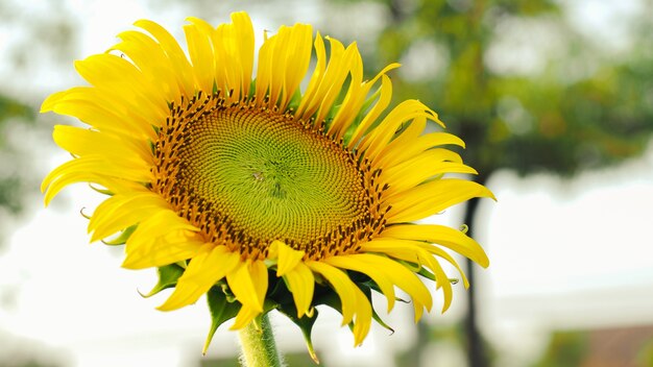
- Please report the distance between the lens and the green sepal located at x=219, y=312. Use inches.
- Roughly 22.5in.
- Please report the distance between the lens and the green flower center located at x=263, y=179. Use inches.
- Roughly 24.8in.
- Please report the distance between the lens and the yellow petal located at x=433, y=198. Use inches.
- Roughly 25.4in.
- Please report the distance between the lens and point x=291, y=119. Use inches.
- Roughly 26.8in.
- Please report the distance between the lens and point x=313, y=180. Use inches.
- Roughly 25.7in.
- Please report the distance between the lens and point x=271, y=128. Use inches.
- Roughly 26.3in.
